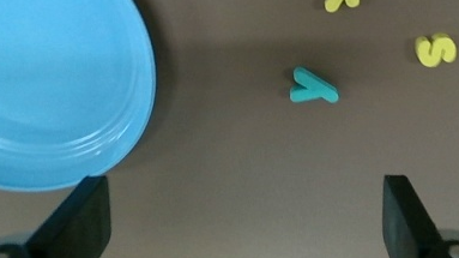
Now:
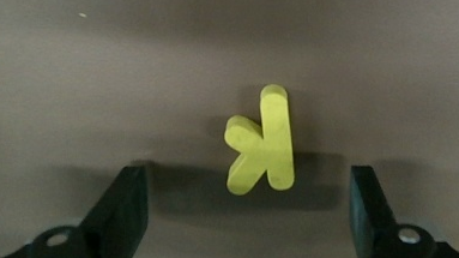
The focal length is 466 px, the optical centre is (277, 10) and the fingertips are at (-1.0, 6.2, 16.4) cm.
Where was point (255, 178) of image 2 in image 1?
[339, 2]
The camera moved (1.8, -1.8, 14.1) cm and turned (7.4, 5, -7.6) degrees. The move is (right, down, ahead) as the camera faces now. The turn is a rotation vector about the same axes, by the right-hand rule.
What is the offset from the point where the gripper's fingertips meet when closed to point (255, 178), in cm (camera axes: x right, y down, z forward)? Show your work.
In image 1: (339, 2)
Lens distortion: small
With the camera's turn undone = (339, 2) rotated by (-7.4, -5, 7.6) degrees = (295, 68)
Shift in y = 68 - 178 = -110 px
Pixels from centre = 68 - 10 = 58 px
Depth = (focal length * move down - pixels from centre * move ahead) / shift = (466 * (-1.8) - 58 * 14.1) / (-110) = (-838.8 - 817.8) / (-110) = -1656.6 / (-110) = 15.1 cm
Right of the camera = (x - centre x) * depth / focal length = (255 - 277) * 15.1 / 466 = -0.7 cm
Down from the camera = (y - centre y) * depth / focal length = (178 - 10) * 15.1 / 466 = 5.4 cm
From the fingertips = (right, down, depth) - fingertips = (-0.7, 5.4, 15.1) - (-1.0, 6.2, 16.4) = (0.3, -0.8, -1.3) cm
Would closing now pinch that exact spot? yes
